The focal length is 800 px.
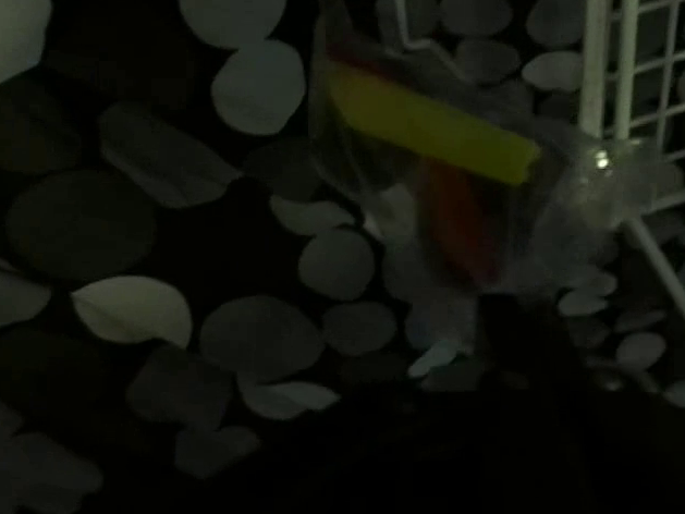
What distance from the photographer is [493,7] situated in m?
0.47

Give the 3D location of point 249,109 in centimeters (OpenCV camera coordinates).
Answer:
(-5.0, -8.0, 43.6)

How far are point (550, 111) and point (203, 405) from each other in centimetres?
32.4

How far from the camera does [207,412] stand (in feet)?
1.97

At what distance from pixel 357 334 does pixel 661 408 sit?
0.45 metres

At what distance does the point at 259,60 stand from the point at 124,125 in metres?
0.09

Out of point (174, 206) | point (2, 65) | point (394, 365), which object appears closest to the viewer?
point (2, 65)

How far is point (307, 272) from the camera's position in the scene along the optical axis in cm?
53.4

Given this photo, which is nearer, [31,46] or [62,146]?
[31,46]

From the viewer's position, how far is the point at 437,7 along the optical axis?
47.2 centimetres

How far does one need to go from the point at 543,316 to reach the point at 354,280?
1.285ft

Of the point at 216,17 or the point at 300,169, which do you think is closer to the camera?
the point at 216,17

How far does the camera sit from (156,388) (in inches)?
22.38

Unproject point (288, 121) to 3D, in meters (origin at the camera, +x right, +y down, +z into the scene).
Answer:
(-0.030, -0.076, 0.451)

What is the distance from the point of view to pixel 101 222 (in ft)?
1.59

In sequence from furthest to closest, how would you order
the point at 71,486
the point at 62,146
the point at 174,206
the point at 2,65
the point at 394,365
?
the point at 394,365 → the point at 71,486 → the point at 174,206 → the point at 62,146 → the point at 2,65

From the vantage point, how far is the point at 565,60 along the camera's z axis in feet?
1.64

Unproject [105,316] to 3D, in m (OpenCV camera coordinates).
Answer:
(-0.154, 0.039, 0.524)

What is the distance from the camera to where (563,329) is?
0.15m

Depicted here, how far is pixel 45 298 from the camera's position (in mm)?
505

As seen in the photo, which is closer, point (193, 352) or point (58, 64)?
point (58, 64)

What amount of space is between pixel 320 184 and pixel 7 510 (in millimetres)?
340

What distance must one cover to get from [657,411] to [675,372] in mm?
683
